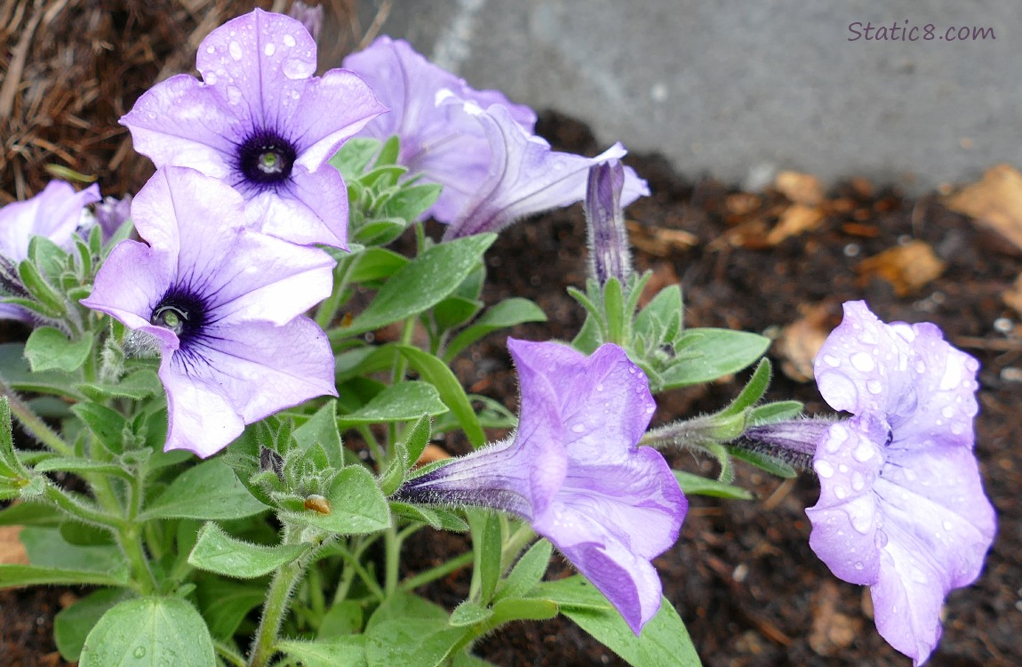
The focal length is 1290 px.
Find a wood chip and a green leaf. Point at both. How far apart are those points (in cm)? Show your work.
Wood chip: at (904, 267), depth ≈ 41.2 cm
Green leaf: at (421, 284), depth ≈ 27.3 cm
Gap in the image plane ≈ 14.5 cm
Depth gap = 41.2 - 27.3 = 13.9 cm
Distance = √(gap in the image plane² + depth gap²) = √(14.5² + 13.9²) = 20.1 cm
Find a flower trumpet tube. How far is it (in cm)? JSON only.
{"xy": [578, 471], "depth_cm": 21.7}
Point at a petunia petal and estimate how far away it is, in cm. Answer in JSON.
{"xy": [186, 126], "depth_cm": 24.2}
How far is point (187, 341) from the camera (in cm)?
23.1
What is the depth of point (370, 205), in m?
0.27
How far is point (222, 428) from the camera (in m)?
0.22
